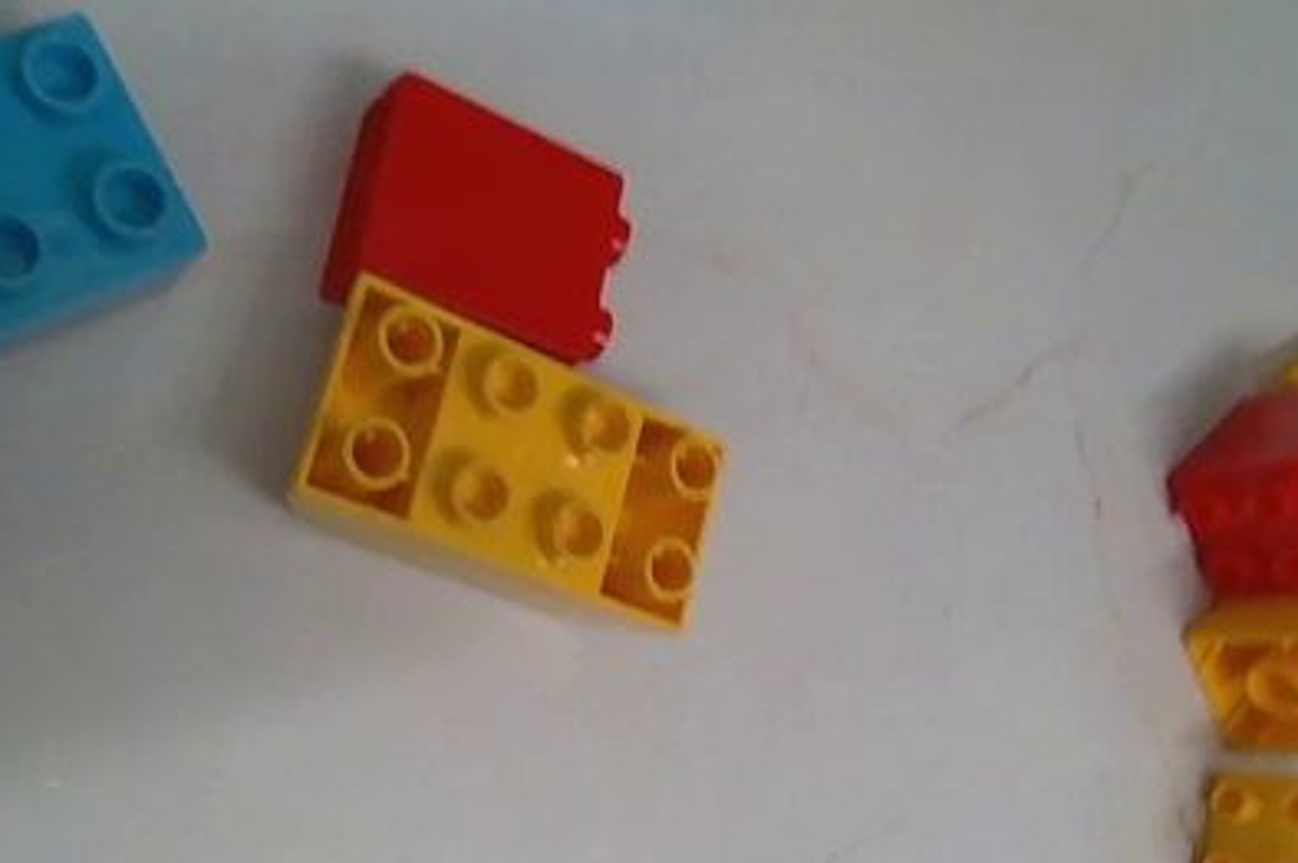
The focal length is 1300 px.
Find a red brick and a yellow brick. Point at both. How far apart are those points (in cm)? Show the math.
Red brick: pixel (479, 215), depth: about 18.7 cm
Yellow brick: pixel (508, 456), depth: about 18.3 cm
Difference in the image plane: about 3.5 cm
Depth difference = 18.7 - 18.3 = 0.4 cm
Total distance = sqrt(difference in the image plane^2 + depth difference^2) = sqrt(3.5^2 + 0.4^2) = 3.5 cm
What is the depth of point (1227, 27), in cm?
31.5
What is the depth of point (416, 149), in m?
0.18
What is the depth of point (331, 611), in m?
0.19
